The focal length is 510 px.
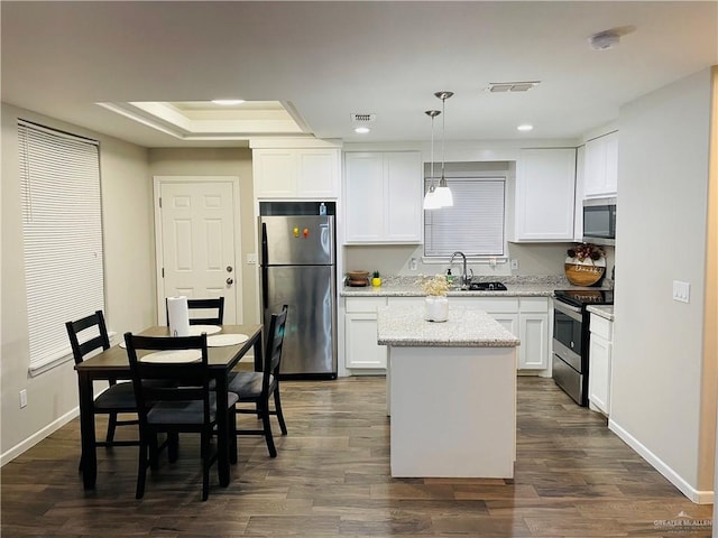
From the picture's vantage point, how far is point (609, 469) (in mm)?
3143

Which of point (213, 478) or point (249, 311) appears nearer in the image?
point (213, 478)

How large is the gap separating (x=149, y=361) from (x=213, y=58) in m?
1.70

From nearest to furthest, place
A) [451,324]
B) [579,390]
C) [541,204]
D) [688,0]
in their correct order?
[688,0] < [451,324] < [579,390] < [541,204]

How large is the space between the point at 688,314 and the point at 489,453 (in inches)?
53.7

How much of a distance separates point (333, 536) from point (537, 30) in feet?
8.19

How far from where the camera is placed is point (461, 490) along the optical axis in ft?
9.50

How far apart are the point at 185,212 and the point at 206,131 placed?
3.32 ft

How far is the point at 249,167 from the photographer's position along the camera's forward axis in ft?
17.4

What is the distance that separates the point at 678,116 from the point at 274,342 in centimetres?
279

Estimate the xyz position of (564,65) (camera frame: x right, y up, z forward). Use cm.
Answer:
(106, 104, 259)

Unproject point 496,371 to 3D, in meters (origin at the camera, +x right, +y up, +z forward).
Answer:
(0.80, -0.60, 2.94)

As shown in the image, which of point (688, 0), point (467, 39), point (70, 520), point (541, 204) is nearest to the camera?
point (688, 0)

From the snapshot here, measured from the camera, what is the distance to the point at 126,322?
4.87 meters

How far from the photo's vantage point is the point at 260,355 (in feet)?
13.3

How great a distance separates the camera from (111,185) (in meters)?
4.62

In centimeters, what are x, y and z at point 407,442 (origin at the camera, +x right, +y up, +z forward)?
(29, -104, 303)

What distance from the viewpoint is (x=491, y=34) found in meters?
2.15

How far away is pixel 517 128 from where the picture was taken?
4410mm

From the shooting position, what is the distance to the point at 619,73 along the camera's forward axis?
9.02 feet

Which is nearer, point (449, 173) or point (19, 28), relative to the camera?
point (19, 28)

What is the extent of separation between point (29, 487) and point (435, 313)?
2.68 meters

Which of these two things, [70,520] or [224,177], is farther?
[224,177]
